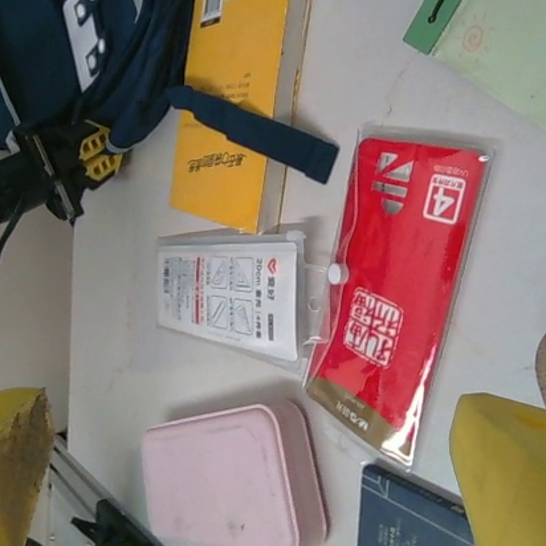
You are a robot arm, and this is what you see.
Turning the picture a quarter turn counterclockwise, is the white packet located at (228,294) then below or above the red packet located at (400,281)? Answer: below
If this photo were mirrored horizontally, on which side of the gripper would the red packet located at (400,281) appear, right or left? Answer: left
